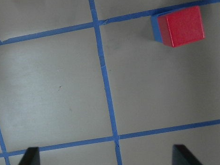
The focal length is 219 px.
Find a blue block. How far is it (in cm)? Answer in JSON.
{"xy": [155, 28], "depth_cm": 39.0}
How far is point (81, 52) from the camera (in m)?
0.429
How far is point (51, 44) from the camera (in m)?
0.429
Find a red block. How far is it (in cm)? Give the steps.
Position in the image: (182, 26)
Edges: (160, 32), (201, 22)
Apparent size = sqrt((201 - 160)**2 + (32 - 22)**2) = 42 px
True size ~ 6.2 cm
Depth = focal length * true size / apparent size = 219 * 6.2 / 42 = 32.3 cm
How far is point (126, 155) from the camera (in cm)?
46.8
